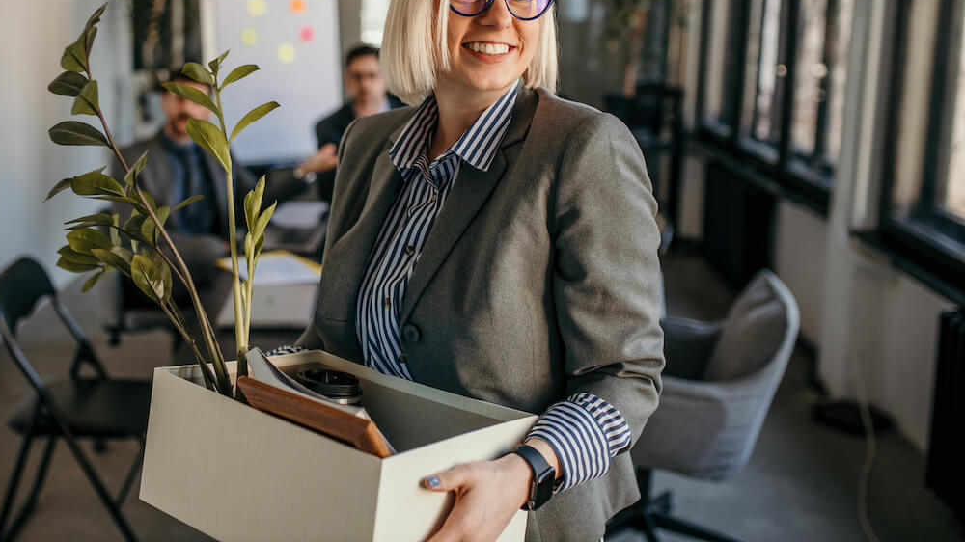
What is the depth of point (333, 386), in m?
1.28
